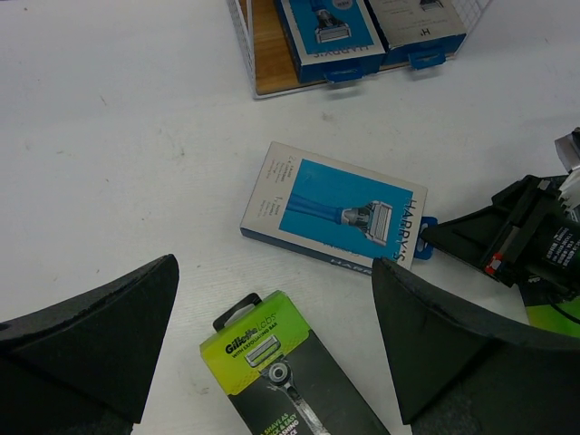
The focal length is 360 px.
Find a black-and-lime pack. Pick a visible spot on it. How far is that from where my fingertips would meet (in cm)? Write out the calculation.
Where the fingertips would meet: pixel (276, 262), depth ≈ 14.9 cm
Black-and-lime pack: pixel (278, 375), depth ≈ 32.4 cm
Ahead = object depth - fingertip depth = 32.4 - 14.9 = 17.5 cm
Right of the fingertips ≈ -0.4 cm
Down from the fingertips ≈ 12.3 cm
Straight-line distance = sqrt(ahead^2 + right^2 + down^2) = sqrt(17.5^2 + (-0.4)^2 + 12.3^2) = 21.4 cm
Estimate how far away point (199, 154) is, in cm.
44.9
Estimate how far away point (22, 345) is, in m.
0.06
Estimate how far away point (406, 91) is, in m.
0.49
